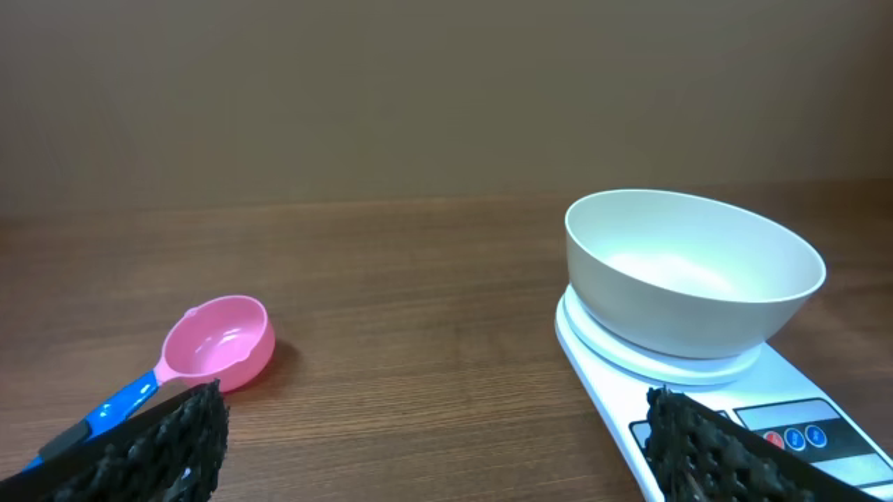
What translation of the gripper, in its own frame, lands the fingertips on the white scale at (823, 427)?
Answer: Right: 23.6 cm / down: 14.9 cm / forward: 13.3 cm
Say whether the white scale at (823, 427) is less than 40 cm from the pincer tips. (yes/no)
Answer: Yes
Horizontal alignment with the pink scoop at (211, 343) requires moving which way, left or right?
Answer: Left
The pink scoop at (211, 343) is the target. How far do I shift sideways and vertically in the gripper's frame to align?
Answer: Left: 18.2 cm / down: 14.4 cm
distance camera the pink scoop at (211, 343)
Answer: 34.7 cm
